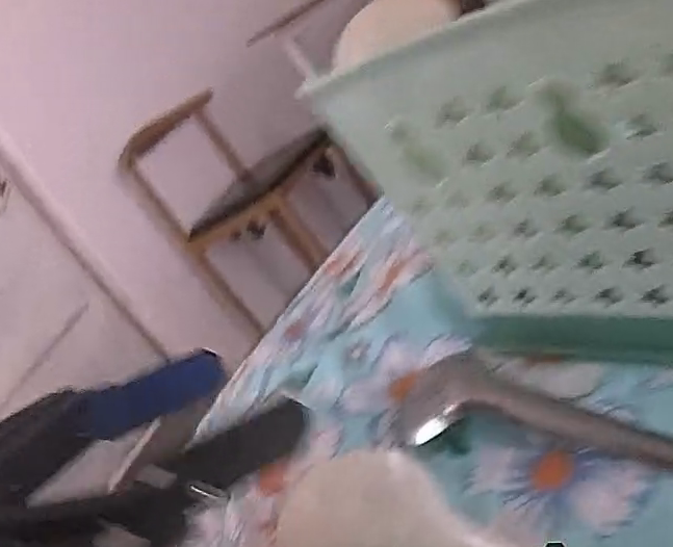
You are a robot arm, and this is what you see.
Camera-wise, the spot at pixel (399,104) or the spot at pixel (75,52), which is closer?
The spot at pixel (399,104).

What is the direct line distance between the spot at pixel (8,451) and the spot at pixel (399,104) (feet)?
0.6 feet.

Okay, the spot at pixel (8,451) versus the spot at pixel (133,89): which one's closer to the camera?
The spot at pixel (8,451).

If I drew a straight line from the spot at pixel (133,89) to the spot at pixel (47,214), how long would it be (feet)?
1.5 feet.

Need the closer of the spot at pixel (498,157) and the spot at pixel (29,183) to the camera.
The spot at pixel (498,157).

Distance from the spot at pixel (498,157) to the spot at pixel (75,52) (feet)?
6.2 feet.

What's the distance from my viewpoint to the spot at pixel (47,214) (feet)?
6.0 feet.

